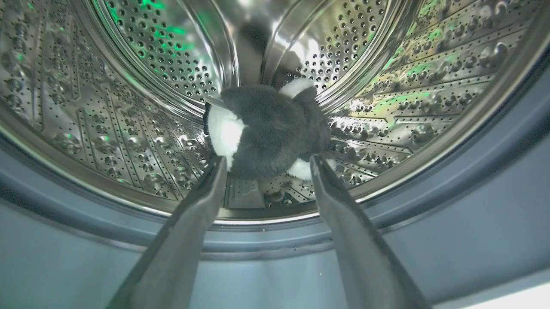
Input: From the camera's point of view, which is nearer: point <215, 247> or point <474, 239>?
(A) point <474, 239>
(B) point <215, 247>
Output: A
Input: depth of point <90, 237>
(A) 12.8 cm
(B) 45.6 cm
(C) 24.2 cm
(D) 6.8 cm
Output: A
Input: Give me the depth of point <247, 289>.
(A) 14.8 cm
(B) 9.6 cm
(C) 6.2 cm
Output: A
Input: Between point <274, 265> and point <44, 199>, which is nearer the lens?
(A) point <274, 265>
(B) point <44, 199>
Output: B
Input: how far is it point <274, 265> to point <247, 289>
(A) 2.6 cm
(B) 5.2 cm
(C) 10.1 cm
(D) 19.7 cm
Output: A
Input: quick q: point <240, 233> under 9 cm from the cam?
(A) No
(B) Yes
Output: A
